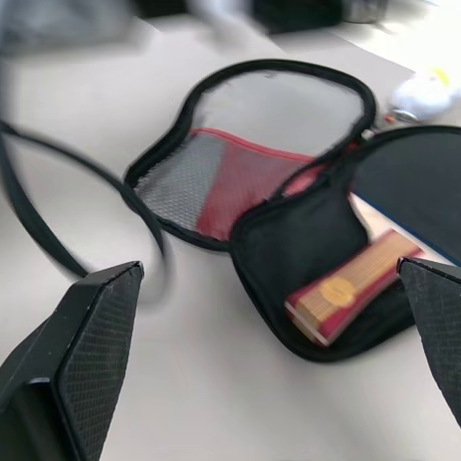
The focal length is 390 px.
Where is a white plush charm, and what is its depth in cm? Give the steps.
Position in the image: (428, 94)
Edge pixels: (392, 124), (449, 76)
Apparent size = √((449 − 392)² + (124 − 76)²) = 75 px
True size ≈ 6.8 cm
Depth = focal length × true size / apparent size = 390 × 6.8 / 75 = 35.4 cm
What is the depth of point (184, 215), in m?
0.29
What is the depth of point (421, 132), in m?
0.34
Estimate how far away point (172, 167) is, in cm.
32.9
